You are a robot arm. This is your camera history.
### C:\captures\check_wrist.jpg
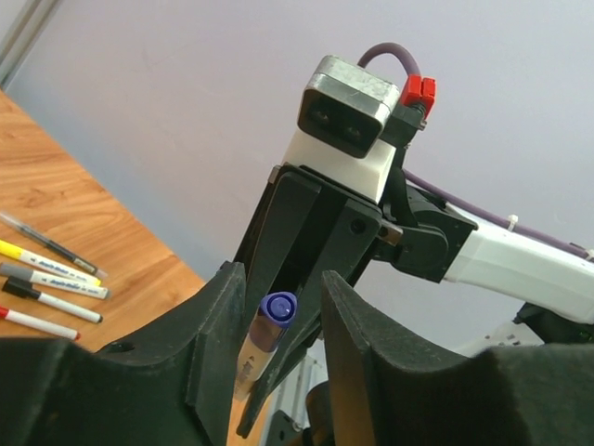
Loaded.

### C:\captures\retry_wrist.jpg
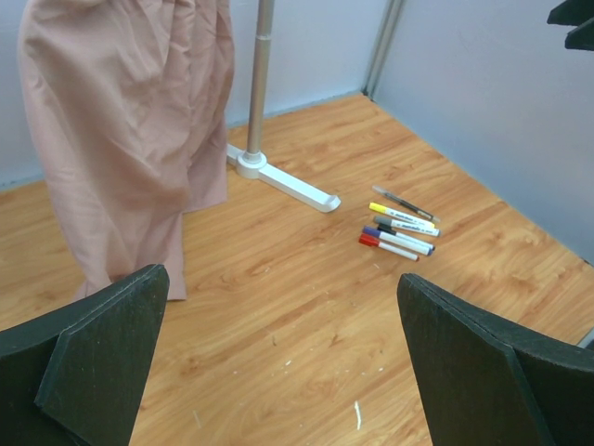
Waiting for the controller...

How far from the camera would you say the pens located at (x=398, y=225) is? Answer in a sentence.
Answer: The pens located at (x=398, y=225) has a depth from the camera of 28.5 in.
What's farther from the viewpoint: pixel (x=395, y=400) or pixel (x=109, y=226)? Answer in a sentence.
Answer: Looking at pixel (x=395, y=400) and pixel (x=109, y=226), the one further back is pixel (x=395, y=400).
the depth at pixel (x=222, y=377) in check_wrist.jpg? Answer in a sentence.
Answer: Pixel (x=222, y=377) in check_wrist.jpg lies at roughly 3.7 in from the camera.
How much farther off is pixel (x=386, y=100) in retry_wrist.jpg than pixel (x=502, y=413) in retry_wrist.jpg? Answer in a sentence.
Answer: Subtracting the depth of pixel (x=502, y=413) in retry_wrist.jpg from that of pixel (x=386, y=100) in retry_wrist.jpg gives 39.1 in.
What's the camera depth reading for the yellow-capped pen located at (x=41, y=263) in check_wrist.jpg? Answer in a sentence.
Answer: The camera is separated from the yellow-capped pen located at (x=41, y=263) in check_wrist.jpg by 17.1 in.
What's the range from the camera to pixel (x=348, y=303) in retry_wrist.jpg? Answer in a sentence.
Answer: The depth of pixel (x=348, y=303) in retry_wrist.jpg is 23.8 in.
